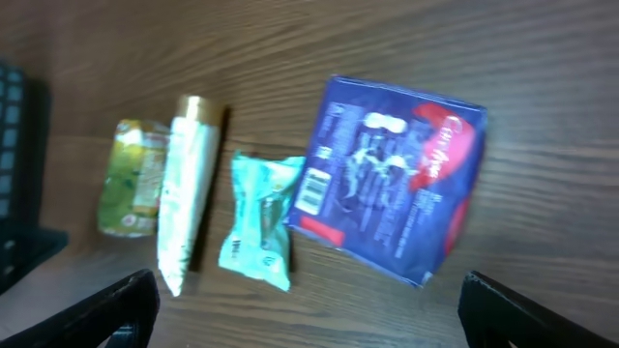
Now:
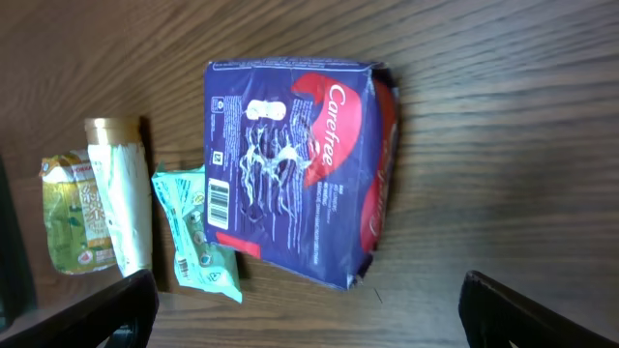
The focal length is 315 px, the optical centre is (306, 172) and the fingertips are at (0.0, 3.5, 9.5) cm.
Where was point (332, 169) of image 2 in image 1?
[435, 181]
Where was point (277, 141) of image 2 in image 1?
[388, 149]
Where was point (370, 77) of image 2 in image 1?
[485, 117]
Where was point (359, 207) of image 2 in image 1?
[450, 216]
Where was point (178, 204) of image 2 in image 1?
[253, 188]
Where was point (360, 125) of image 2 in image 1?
[466, 151]
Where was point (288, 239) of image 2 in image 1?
[377, 232]
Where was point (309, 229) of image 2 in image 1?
[400, 226]
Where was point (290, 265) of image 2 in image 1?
[370, 256]
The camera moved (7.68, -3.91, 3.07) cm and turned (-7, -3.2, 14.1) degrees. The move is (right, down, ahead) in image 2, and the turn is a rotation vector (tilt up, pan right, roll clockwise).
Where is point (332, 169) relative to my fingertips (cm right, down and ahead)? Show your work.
In image 1: (435, 181)
Lens distortion: small
Corrected for the turn = (435, 181) rotated by (7, 3.2, -14.1) degrees = (451, 107)
Shift in x = 451 − 332 = 119 px
Pixels from centre = 451 − 306 = 145 px
Depth = (focal length × move right − pixels from centre × move ahead) / shift = (315 × 7.68 − 145 × 3.07) / 119 = (2419.2 − 445.15) / 119 = 1974.05 / 119 = 16.6 cm
Right of the camera = (x − centre x) × depth / focal length = (332 − 306) × 16.6 / 315 = 1.4 cm
Down from the camera = (y − centre y) × depth / focal length = (169 − 172) × 16.6 / 315 = -0.2 cm
Offset = (right, down, depth) − fingertips = (1.4, -0.2, 16.6) − (0.0, 3.5, 9.5) = (1.4, -3.7, 7.1) cm
Would the fingertips close on that exact spot? no
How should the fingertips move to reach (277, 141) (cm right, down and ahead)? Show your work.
In image 1: (388, 149)
Lens distortion: small
Corrected for the turn = (388, 149) rotated by (7, 3.2, -14.1) degrees = (396, 87)
Shift in x = 396 − 277 = 119 px
Pixels from centre = 396 − 306 = 90 px
Depth = (focal length × move right − pixels from centre × move ahead) / shift = (315 × 7.68 − 90 × 3.07) / 119 = (2419.2 − 276.3) / 119 = 2142.9 / 119 = 18.0 cm
Right of the camera = (x − centre x) × depth / focal length = (277 − 306) × 18.0 / 315 = -1.7 cm
Down from the camera = (y − centre y) × depth / focal length = (141 − 172) × 18.0 / 315 = -1.8 cm
Offset = (right, down, depth) − fingertips = (-1.7, -1.8, 18.0) − (0.0, 3.5, 9.5) = (-1.7, -5.3, 8.5) cm
Would the fingertips close on that exact spot? no
